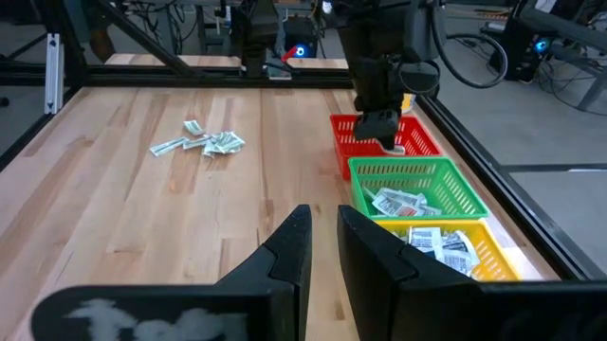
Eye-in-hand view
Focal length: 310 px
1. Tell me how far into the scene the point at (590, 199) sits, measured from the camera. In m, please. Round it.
1.81 m
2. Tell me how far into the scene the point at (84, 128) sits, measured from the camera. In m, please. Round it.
0.53 m
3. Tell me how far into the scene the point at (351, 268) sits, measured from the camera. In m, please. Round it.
0.09 m
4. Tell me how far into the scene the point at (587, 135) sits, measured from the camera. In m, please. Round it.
2.38 m
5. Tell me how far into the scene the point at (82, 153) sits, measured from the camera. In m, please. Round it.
0.48 m
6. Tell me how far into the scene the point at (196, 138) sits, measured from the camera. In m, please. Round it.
0.53 m
